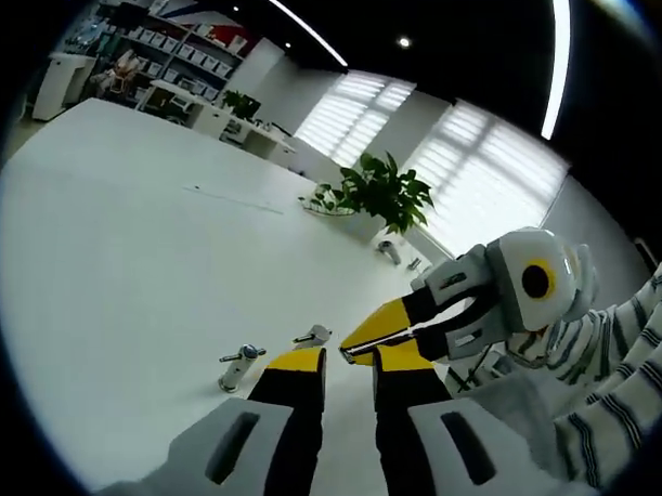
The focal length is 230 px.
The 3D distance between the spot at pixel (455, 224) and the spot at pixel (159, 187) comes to 248 cm.
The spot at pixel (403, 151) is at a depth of 260 cm.
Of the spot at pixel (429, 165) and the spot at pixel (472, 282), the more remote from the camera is the spot at pixel (429, 165).
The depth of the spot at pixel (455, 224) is 218 cm.
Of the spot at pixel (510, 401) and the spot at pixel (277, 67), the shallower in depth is the spot at pixel (510, 401).
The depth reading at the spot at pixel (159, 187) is 33 cm.
